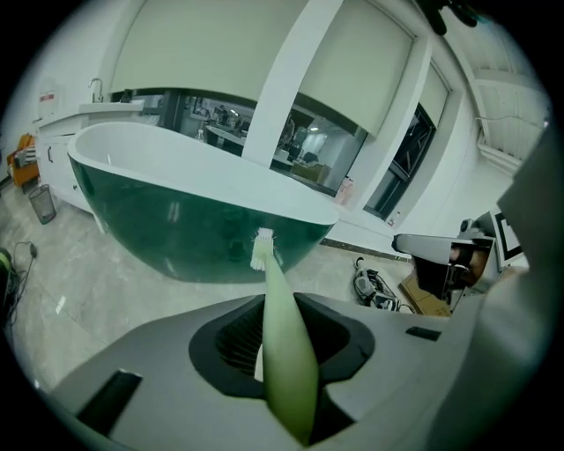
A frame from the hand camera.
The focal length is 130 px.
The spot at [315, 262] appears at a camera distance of 106.5 centimeters.
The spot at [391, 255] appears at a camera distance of 164.6 centimeters.
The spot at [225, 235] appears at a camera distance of 37.5 centimeters.
